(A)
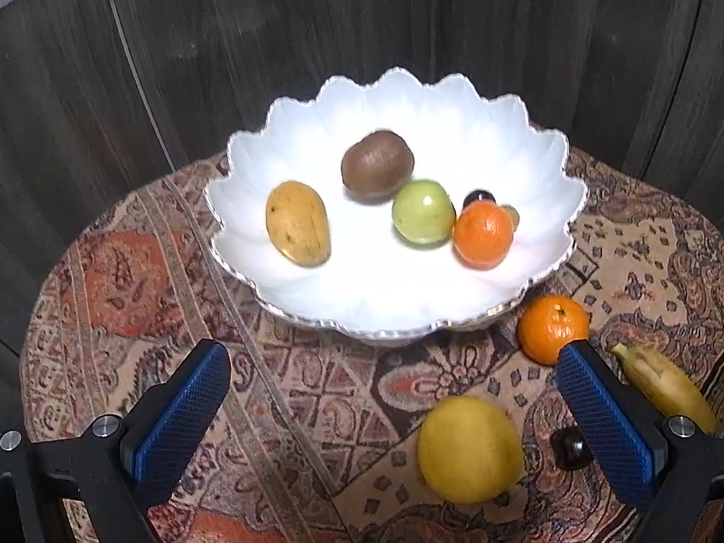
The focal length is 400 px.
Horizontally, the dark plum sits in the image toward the right.
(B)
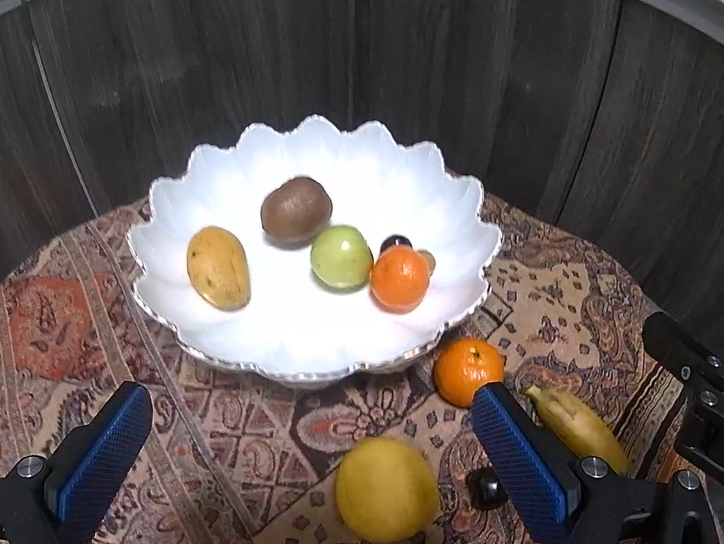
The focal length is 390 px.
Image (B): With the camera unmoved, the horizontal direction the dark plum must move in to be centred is left.
